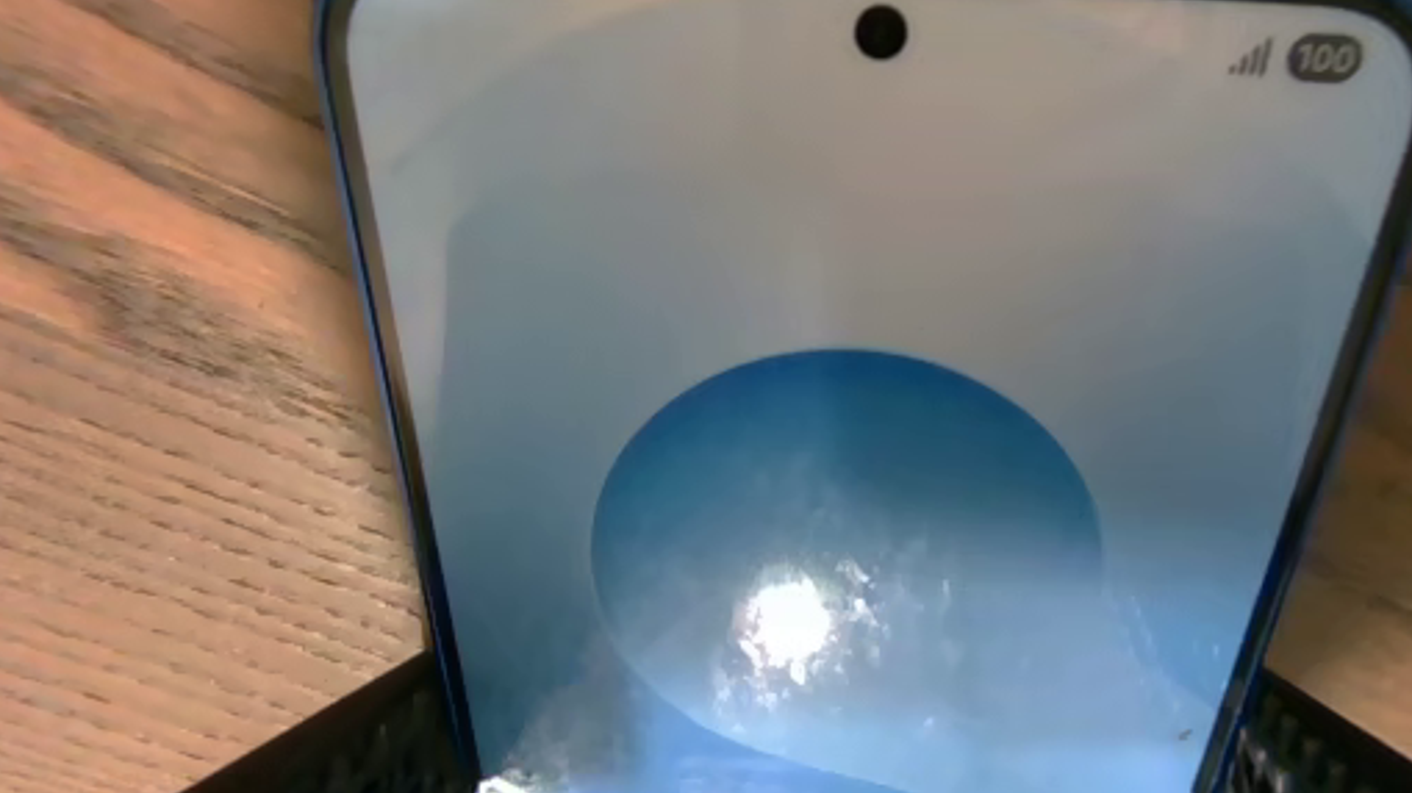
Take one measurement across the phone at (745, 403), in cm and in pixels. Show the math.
True size ≈ 8.0 cm
Edge pixels: (386, 403), (1346, 403)
Size in pixels = 1346 - 386 = 960 px
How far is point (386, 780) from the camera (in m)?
0.079
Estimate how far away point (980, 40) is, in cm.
6.1
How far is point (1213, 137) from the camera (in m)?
0.064
